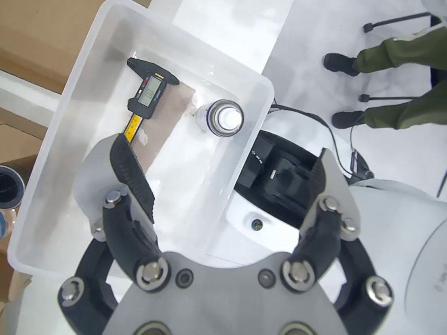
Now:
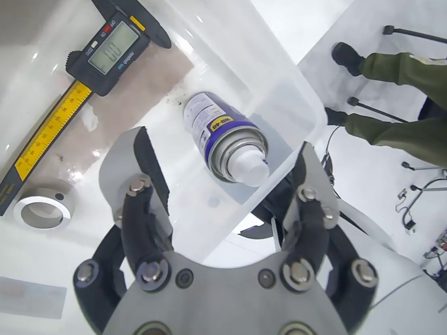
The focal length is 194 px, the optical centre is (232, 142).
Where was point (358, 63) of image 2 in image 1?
[351, 64]
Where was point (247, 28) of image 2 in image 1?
[220, 60]
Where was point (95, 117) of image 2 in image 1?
[146, 135]
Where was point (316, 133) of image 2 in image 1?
[270, 95]
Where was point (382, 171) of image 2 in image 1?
[431, 157]
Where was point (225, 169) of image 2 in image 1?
[218, 124]
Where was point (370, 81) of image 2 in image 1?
[371, 75]
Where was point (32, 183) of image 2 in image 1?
hidden
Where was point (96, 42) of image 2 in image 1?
[140, 90]
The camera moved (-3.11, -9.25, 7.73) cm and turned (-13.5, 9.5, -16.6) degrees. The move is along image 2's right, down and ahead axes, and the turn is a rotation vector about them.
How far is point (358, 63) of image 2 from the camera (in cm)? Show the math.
Same point in image 1: (351, 64)
Lens distortion: too large to triangulate
Depth ≈ 105.0 cm
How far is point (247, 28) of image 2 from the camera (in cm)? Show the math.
Same point in image 1: (220, 60)
Lens distortion: small
With the camera's turn undone = (220, 60) rotated by (13.5, -9.5, 16.6) degrees = (219, -7)
Disparity in y = -7 - 28 = -35 px
Pixels from centre = -7 - 142 = -149 px
Depth = (focal length · move down - pixels from centre · move ahead) / disparity = (194 · (-9.25) - (-149) · 7.73) / (-35) = (-1794.5 - (-1151.77)) / (-35) = -642.73 / (-35) = 18.4 cm
